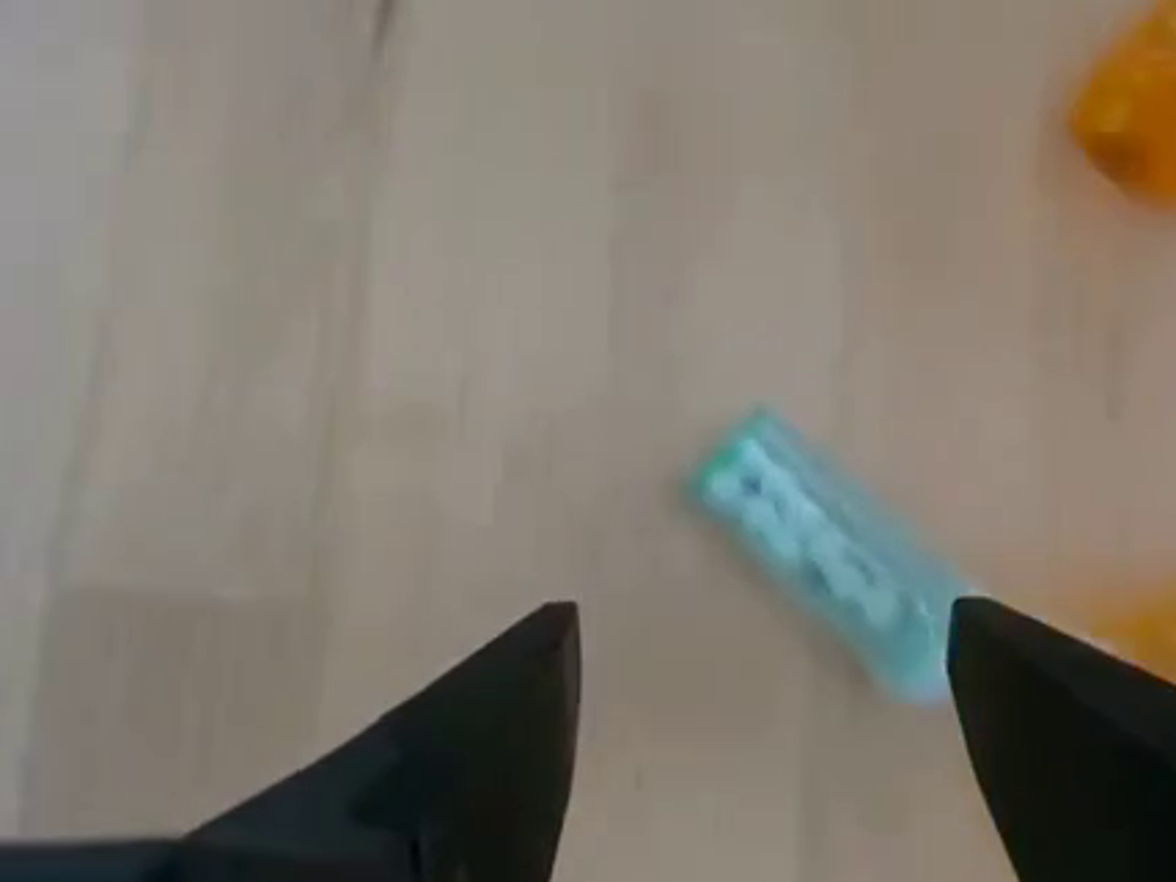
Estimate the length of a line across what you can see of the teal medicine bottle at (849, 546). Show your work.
Actual size ≈ 2.8 cm
Edges: (797, 603), (885, 509)
Apparent size = √((885 - 797)² + (603 - 509)²) = 129 px
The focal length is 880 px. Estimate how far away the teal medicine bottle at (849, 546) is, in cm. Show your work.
Distance = focal length · actual size / apparent size = 880 · 2.8 / 129 = 19.1 cm
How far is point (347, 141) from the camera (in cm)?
17.4
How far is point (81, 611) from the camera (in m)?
0.16
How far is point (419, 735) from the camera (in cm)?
7.0
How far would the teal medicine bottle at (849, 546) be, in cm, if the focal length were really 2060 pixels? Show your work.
Distance = focal length · actual size / apparent size = 2060 · 2.8 / 129 = 44.7 cm
